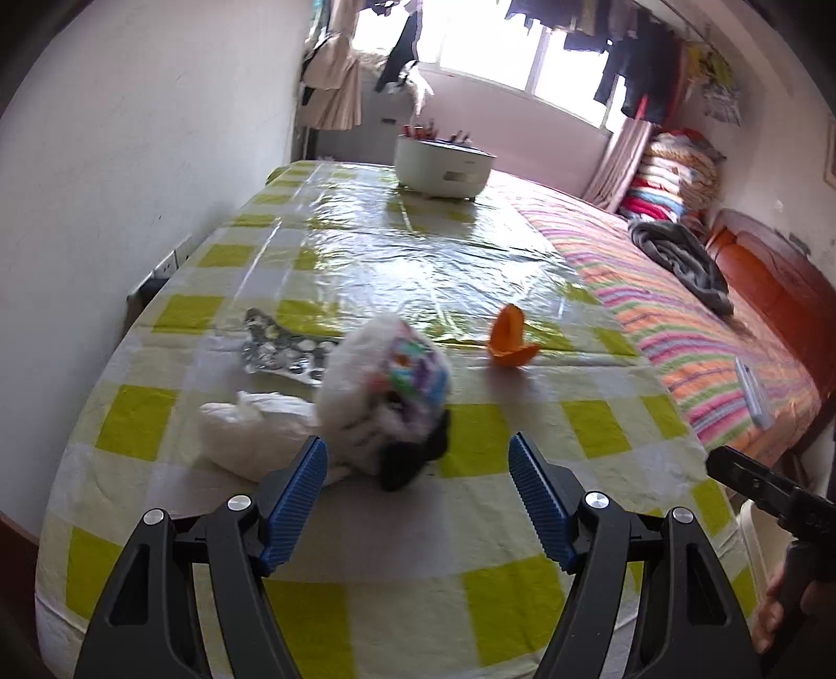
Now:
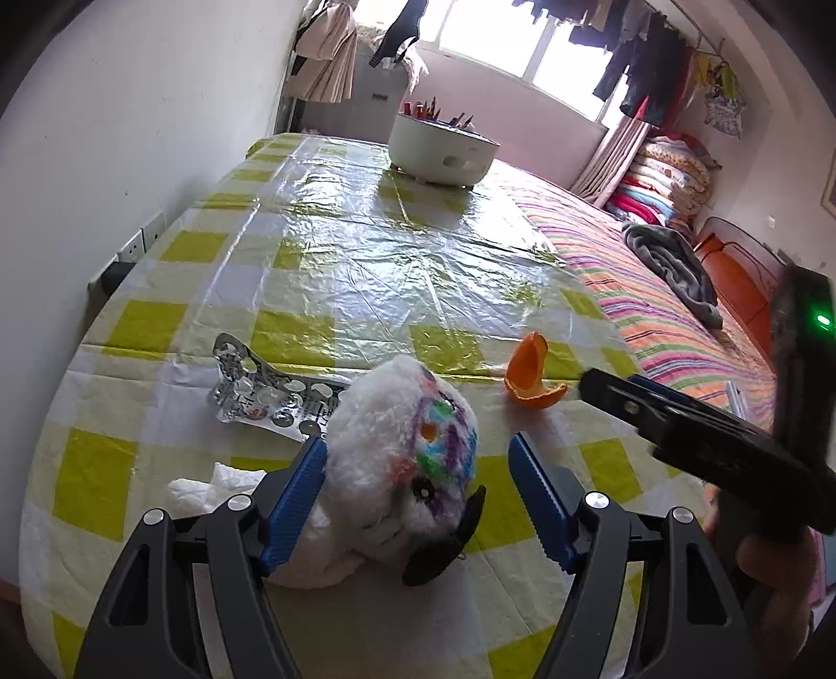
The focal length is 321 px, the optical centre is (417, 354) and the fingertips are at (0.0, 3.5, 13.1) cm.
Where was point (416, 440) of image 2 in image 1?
[390, 364]
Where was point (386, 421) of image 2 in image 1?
[365, 349]
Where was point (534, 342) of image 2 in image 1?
[509, 310]
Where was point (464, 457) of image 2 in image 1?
[433, 383]
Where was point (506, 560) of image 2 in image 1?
[481, 488]
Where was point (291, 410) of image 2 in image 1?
[304, 363]
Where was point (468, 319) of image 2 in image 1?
[459, 303]
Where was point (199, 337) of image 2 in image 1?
[233, 318]
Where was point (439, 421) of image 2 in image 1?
[409, 354]
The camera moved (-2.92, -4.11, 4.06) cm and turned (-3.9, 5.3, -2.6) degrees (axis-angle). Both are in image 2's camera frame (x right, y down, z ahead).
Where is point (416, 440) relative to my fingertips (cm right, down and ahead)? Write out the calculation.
Match in image 1: (390, 364)
Lens distortion: small
Without the rotation = (390, 364) rotated by (3.9, -5.3, 2.6) degrees = (360, 340)
Shift in y = 340 - 440 = -100 px
Pixels from centre = 340 - 354 = -14 px
Depth = (focal length * move down - pixels from centre * move ahead) / shift = (321 * (-4.11) - (-14) * 4.06) / (-100) = (-1319.31 - (-56.84)) / (-100) = -1262.47 / (-100) = 12.6 cm
Right of the camera = (x - centre x) * depth / focal length = (416 - 417) * 12.6 / 321 = 0.0 cm
Down from the camera = (y - centre y) * depth / focal length = (440 - 354) * 12.6 / 321 = 3.4 cm
Offset = (right, down, depth) - fingertips = (0.0, 3.4, 12.6) - (0.0, 3.5, 13.1) = (0.0, -0.1, -0.5) cm
Between the fingers? yes
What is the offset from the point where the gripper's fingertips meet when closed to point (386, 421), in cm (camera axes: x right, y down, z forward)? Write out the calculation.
Match in image 1: (365, 349)
Lens distortion: small
Without the rotation = (365, 349) rotated by (3.9, -5.3, 2.6) degrees = (335, 324)
Shift in y = 324 - 421 = -97 px
Pixels from centre = 324 - 354 = -30 px
Depth = (focal length * move down - pixels from centre * move ahead) / shift = (321 * (-4.11) - (-30) * 4.06) / (-97) = (-1319.31 - (-121.8)) / (-97) = -1197.51 / (-97) = 12.3 cm
Right of the camera = (x - centre x) * depth / focal length = (386 - 417) * 12.3 / 321 = -1.2 cm
Down from the camera = (y - centre y) * depth / focal length = (421 - 354) * 12.3 / 321 = 2.6 cm
Offset = (right, down, depth) - fingertips = (-1.2, 2.6, 12.3) - (0.0, 3.5, 13.1) = (-1.2, -0.9, -0.8) cm
Between the fingers? yes
